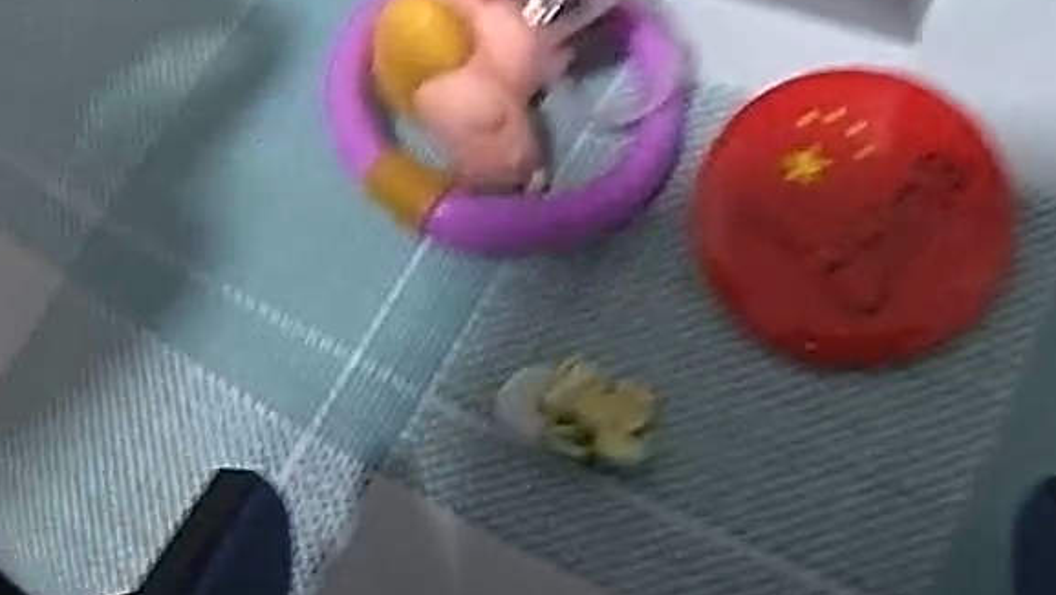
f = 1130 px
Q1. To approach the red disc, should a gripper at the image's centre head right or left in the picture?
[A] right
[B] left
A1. A

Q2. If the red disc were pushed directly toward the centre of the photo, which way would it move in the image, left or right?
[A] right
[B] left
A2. B

